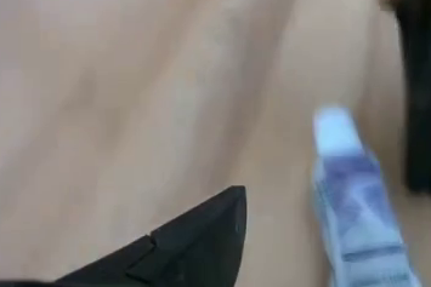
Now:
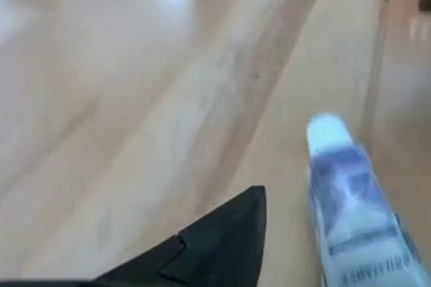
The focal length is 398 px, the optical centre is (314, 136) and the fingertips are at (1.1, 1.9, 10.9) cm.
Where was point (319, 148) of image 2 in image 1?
[330, 148]
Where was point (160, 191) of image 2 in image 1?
[163, 185]
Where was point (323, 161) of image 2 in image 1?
[336, 165]
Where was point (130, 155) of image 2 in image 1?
[133, 144]
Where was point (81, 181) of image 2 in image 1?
[89, 172]
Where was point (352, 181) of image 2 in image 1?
[367, 192]
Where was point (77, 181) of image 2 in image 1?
[84, 172]
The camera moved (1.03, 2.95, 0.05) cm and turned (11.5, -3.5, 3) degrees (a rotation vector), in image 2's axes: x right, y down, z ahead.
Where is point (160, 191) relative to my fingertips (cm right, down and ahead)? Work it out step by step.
Same point in image 1: (163, 185)
Lens distortion: small
Corrected for the turn = (163, 185) rotated by (-11.5, 3.5, -3) degrees = (189, 275)
Shift in y = 275 − 191 = 84 px
Pixels from centre = 275 − 136 = 139 px
Depth = (focal length × move down − pixels from centre × move ahead) ÷ shift = (398 × 2.95 − 139 × 0.05) ÷ 84 = (1174.1 − 6.95) ÷ 84 = 1167.15 ÷ 84 = 13.9 cm
Right of the camera = (x − centre x) × depth ÷ focal length = (160 − 314) × 13.9 ÷ 398 = -5.4 cm
Down from the camera = (y − centre y) × depth ÷ focal length = (191 − 136) × 13.9 ÷ 398 = 1.9 cm
Offset = (right, down, depth) − fingertips = (-5.4, 1.9, 13.9) − (1.1, 1.9, 10.9) = (-6.5, 0.0, 3.0) cm
Between the fingers? no
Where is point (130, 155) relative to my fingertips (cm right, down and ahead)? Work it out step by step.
Same point in image 1: (133, 144)
Lens distortion: small
Corrected for the turn = (133, 144) rotated by (-11.5, 3.5, -3) degrees = (160, 233)
Shift in y = 233 − 155 = 78 px
Pixels from centre = 233 − 136 = 97 px
Depth = (focal length × move down − pixels from centre × move ahead) ÷ shift = (398 × 2.95 − 97 × 0.05) ÷ 78 = (1174.1 − 4.85) ÷ 78 = 1169.25 ÷ 78 = 15.0 cm
Right of the camera = (x − centre x) × depth ÷ focal length = (130 − 314) × 15.0 ÷ 398 = -6.9 cm
Down from the camera = (y − centre y) × depth ÷ focal length = (155 − 136) × 15.0 ÷ 398 = 0.7 cm
Offset = (right, down, depth) − fingertips = (-6.9, 0.7, 15.0) − (1.1, 1.9, 10.9) = (-8.0, -1.2, 4.1) cm
Between the fingers? no
